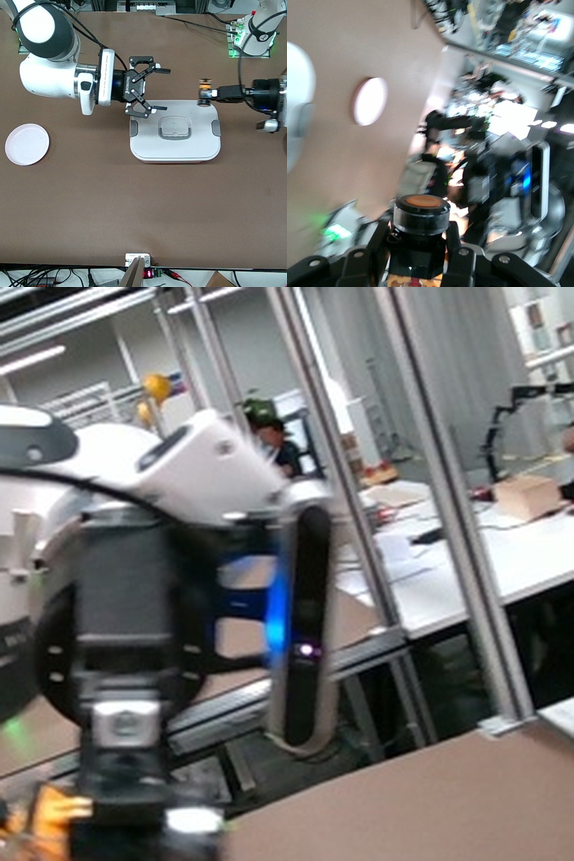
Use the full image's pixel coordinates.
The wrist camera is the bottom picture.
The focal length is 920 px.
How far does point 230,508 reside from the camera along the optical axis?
0.490 metres

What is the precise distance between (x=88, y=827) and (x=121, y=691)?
0.225 feet

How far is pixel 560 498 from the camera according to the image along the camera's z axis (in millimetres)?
2763

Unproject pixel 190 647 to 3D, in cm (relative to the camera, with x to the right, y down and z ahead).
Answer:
(-5.2, 3.9, 47.8)

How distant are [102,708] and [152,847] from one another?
0.073 metres

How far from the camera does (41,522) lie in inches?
19.07

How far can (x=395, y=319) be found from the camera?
4.174 ft

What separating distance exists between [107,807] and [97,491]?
0.163 meters

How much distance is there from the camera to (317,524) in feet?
1.490

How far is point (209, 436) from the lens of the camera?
0.478m

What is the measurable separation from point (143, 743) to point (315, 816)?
874 millimetres

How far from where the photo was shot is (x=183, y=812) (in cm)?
41.9

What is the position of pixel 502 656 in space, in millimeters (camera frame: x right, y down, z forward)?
(306, 121, 1356)

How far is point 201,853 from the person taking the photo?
414 millimetres

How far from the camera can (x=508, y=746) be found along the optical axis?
129.8 centimetres

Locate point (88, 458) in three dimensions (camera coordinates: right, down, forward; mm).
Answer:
(-108, -63, 492)
